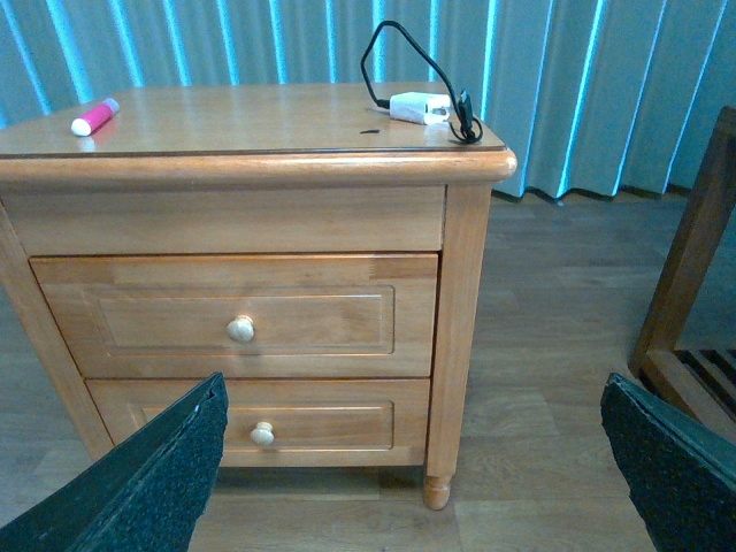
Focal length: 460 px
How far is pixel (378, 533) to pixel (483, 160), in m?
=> 0.494 m
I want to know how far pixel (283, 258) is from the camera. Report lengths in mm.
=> 407 mm
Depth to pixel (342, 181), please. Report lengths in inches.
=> 14.2 in
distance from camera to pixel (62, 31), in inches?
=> 47.3 in
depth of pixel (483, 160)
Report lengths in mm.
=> 350 mm
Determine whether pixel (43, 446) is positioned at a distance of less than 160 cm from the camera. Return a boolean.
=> true
